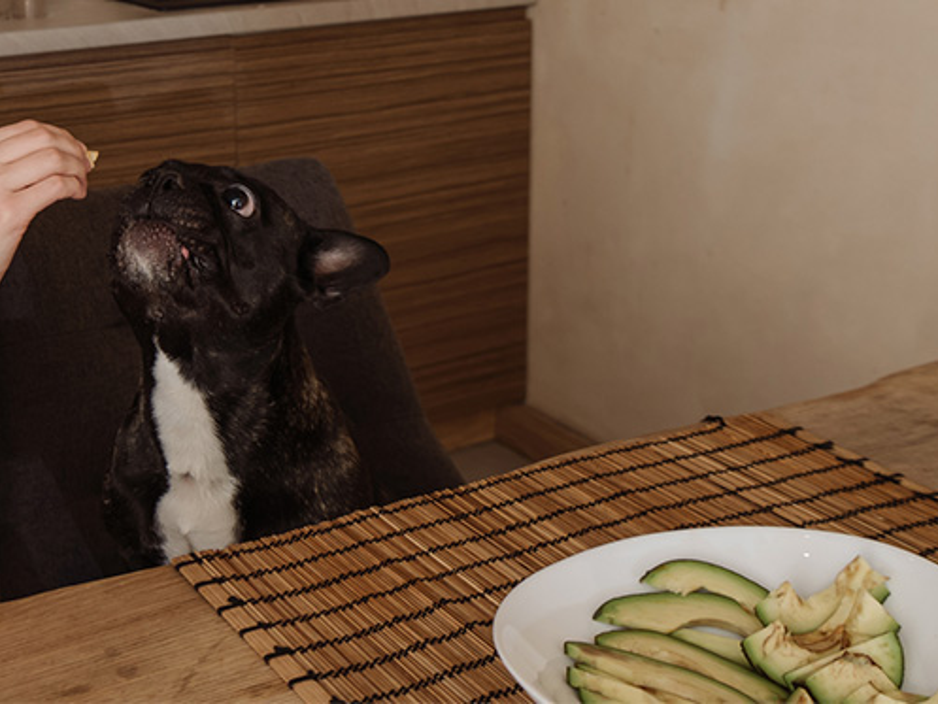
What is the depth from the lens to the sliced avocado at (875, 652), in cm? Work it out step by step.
Opposite edges: (848, 648), (901, 686)
Real size across the view ≈ 3.3 cm
Size in the image = √((901 - 848)² + (686 - 648)²) = 65 px
Focal length ≈ 1400 px
Depth = focal length · real size / size in the image = 1400 · 3.3 / 65 = 71.1 cm
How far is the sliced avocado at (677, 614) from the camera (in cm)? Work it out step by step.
Opposite edges: (592, 617), (764, 625)
Real size across the view ≈ 9.4 cm
Size in the image = √((764 - 592)² + (625 - 617)²) = 172 px
Depth = focal length · real size / size in the image = 1400 · 9.4 / 172 = 76.5 cm
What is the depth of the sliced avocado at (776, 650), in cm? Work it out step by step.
Opposite edges: (742, 642), (792, 683)
Real size across the view ≈ 3.3 cm
Size in the image = √((792 - 742)² + (683 - 642)²) = 65 px
Depth = focal length · real size / size in the image = 1400 · 3.3 / 65 = 71.1 cm
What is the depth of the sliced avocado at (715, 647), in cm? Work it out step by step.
Opposite edges: (670, 633), (749, 664)
Real size across the view ≈ 4.5 cm
Size in the image = √((749 - 670)² + (664 - 633)²) = 85 px
Depth = focal length · real size / size in the image = 1400 · 4.5 / 85 = 74.1 cm
